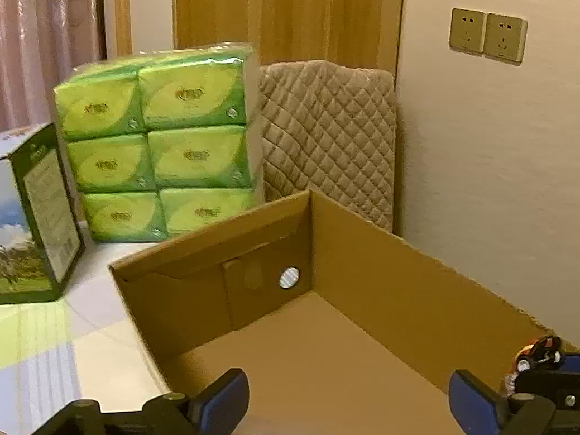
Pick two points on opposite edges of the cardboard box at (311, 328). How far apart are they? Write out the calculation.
True span: about 19.4 cm
Edges: (262, 417), (370, 223)
Span in the image = sqrt((370 - 262)^2 + (417 - 223)^2) = 222 px
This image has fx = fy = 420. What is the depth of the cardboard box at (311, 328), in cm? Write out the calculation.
Distance from the camera = focal length * true span / span in the image = 420 * 19.4 / 222 = 36.7 cm
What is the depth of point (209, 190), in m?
0.495
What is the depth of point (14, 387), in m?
0.323
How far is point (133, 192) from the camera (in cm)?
49.0
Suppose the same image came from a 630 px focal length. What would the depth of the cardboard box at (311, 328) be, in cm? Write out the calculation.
Distance from the camera = focal length * true span / span in the image = 630 * 19.4 / 222 = 55.1 cm
